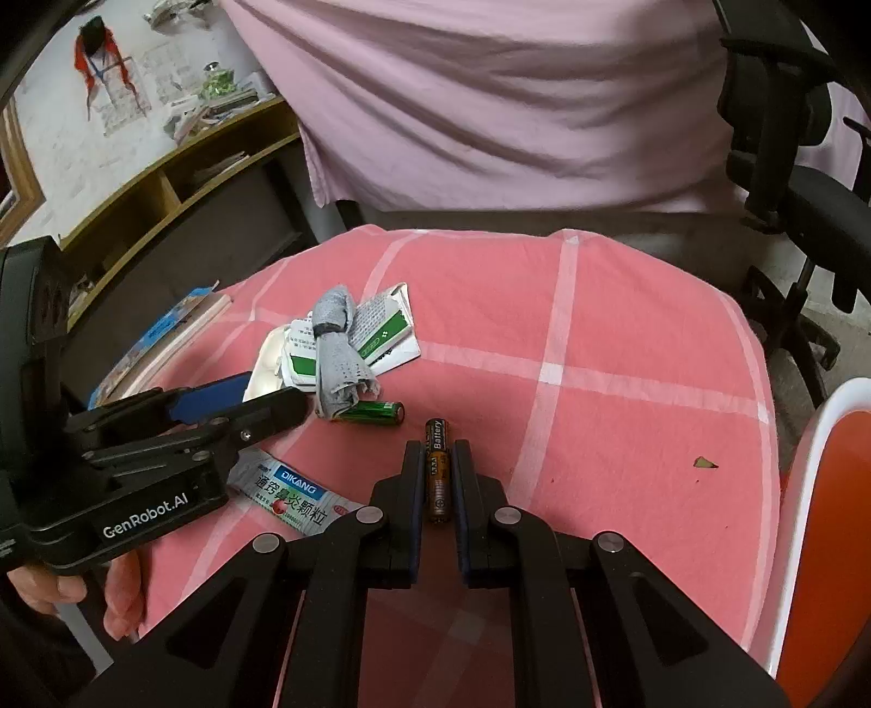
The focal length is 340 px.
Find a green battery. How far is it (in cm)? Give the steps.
Pixel: (373, 412)
Endpoints: (345, 411), (404, 415)
Size in the image = √((404 − 345)² + (415 − 411)²) = 59 px
Real size ≈ 2.5 cm
Distance = focal length × real size / size in the image = 340 × 2.5 / 59 = 14.4 cm
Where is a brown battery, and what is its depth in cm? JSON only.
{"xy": [436, 480], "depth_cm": 10.8}
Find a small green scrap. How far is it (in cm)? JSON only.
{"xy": [705, 463], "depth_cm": 8.9}
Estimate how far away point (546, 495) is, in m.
0.101
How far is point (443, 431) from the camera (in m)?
0.123
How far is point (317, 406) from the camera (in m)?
0.144
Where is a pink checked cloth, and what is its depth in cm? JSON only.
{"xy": [625, 326], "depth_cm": 13.3}
